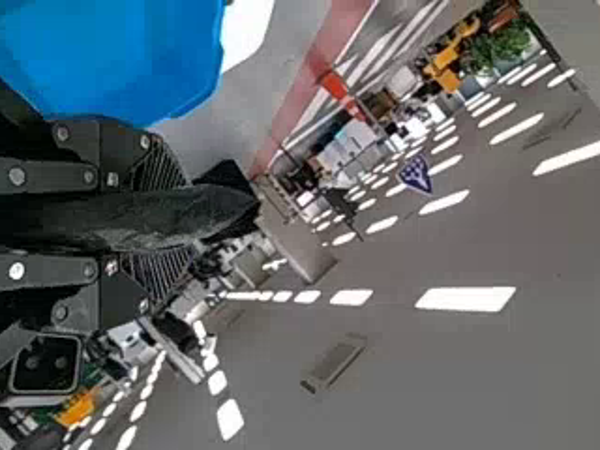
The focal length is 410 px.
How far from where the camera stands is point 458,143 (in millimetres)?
8518

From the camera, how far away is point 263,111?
4.50 m

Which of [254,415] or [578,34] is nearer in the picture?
[578,34]

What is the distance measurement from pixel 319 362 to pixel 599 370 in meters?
2.82

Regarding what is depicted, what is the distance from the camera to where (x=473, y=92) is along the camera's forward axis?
10.73 meters

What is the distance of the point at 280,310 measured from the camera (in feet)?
22.65

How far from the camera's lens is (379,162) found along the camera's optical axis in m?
10.16

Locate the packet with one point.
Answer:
[205,207]

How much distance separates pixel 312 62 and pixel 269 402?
3.65 metres

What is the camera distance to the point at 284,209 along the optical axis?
7832mm

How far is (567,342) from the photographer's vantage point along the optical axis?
233.4 centimetres

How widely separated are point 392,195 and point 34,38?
27.579 ft

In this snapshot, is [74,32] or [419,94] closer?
[74,32]

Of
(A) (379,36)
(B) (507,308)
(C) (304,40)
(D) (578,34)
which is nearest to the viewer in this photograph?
(D) (578,34)

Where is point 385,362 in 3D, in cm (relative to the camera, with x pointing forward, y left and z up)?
(357.6, -76.4, -122.9)

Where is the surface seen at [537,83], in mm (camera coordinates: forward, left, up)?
(8478, -5155, 3083)

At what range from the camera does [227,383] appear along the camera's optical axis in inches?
225.10

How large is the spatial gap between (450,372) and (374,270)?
2830 millimetres
